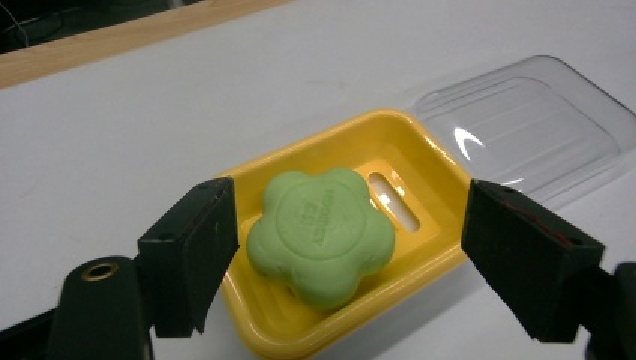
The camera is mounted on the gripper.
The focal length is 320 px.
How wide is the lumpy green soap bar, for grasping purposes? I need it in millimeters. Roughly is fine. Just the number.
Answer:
60
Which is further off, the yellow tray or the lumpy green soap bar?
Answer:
yellow tray
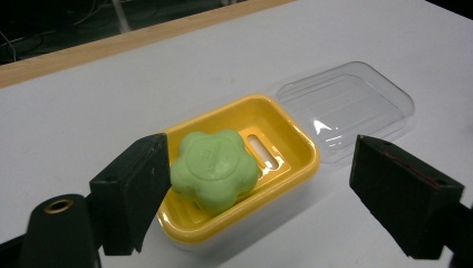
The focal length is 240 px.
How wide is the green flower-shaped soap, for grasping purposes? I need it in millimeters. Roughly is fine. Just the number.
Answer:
58
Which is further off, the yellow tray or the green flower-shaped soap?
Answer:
yellow tray
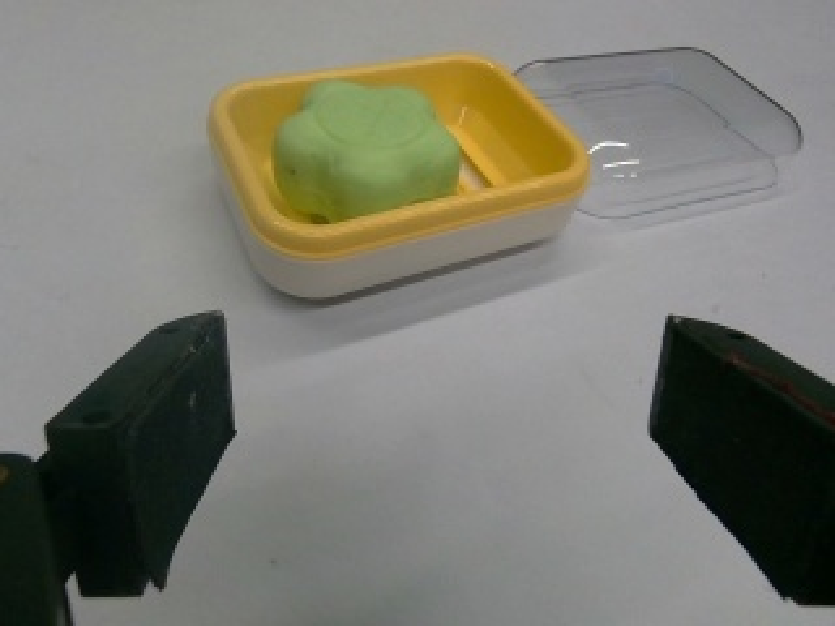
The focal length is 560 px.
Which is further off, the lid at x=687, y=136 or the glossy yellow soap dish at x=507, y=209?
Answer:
lid
